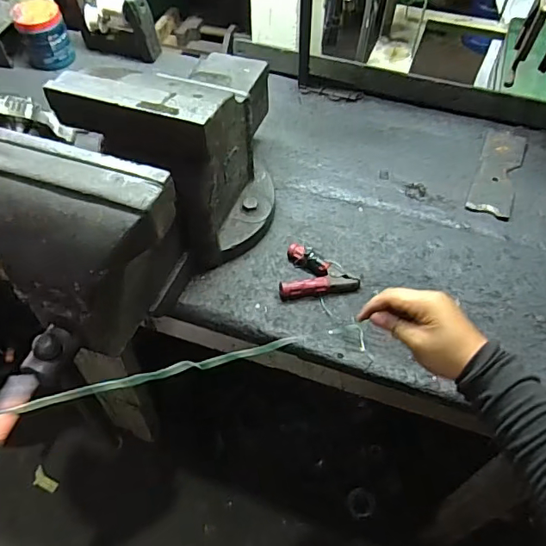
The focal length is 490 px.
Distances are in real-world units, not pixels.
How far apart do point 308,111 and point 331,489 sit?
0.860 meters

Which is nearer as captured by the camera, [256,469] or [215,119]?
[215,119]

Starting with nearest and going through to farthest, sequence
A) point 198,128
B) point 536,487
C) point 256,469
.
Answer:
point 536,487, point 198,128, point 256,469

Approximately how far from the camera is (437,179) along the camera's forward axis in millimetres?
850

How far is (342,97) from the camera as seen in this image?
39.26 inches

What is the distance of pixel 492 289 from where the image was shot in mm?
718

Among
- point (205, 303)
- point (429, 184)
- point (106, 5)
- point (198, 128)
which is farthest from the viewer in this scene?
point (106, 5)

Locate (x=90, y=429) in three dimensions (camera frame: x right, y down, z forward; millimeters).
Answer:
(-487, 418, 1313)

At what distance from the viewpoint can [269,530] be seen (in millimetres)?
1247

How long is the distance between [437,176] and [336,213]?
201 millimetres

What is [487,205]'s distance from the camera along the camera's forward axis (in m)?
0.809

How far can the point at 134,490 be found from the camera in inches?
51.50

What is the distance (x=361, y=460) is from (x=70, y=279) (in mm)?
899

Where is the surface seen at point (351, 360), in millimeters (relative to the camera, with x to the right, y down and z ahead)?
(105, 116, 655)

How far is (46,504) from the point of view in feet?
4.286

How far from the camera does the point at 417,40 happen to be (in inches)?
48.12

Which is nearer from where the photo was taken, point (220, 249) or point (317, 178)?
point (220, 249)

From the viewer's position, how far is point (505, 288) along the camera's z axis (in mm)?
720

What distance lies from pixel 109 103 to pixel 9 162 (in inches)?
4.75

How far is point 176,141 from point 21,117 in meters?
0.402

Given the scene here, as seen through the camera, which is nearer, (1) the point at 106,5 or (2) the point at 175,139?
(2) the point at 175,139

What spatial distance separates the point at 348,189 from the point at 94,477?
102.0 cm

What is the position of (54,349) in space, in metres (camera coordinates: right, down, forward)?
(-0.231, 0.081, 0.521)
